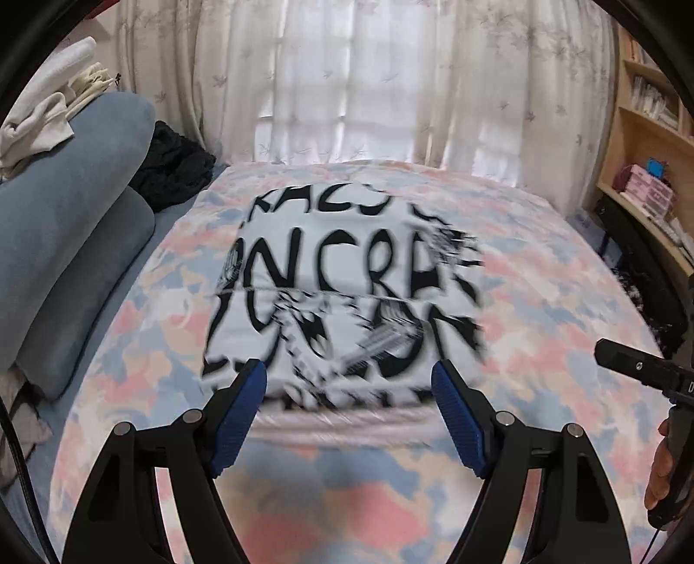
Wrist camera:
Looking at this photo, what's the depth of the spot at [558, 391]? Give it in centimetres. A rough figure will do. 34 centimetres
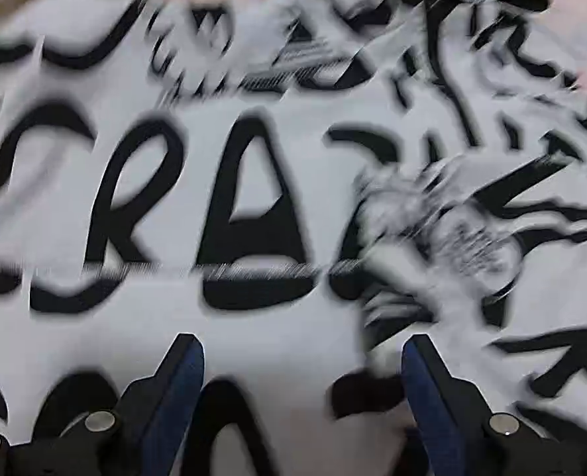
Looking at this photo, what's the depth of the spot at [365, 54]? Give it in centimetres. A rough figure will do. 23 centimetres
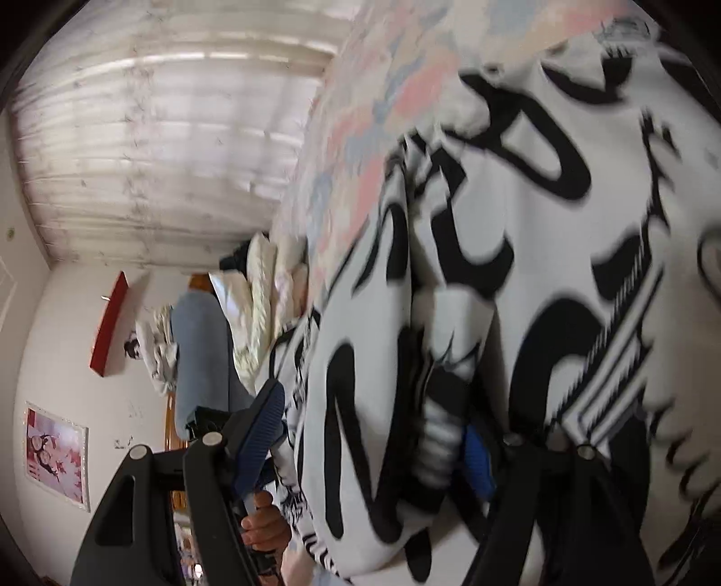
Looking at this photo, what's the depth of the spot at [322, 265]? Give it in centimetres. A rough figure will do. 41 centimetres
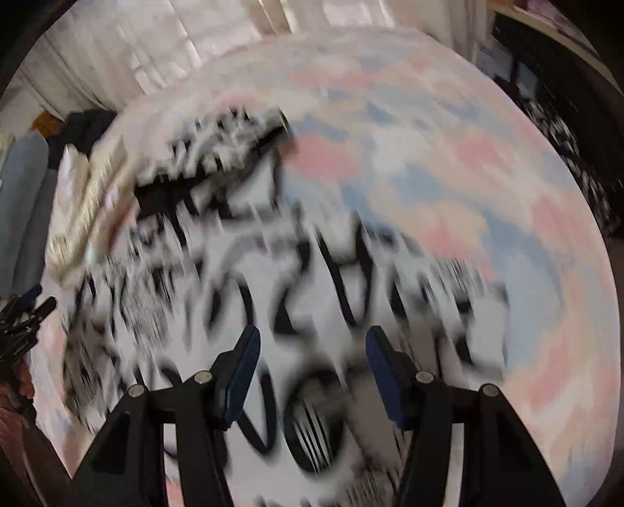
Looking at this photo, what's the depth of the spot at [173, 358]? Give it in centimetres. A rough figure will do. 22 centimetres
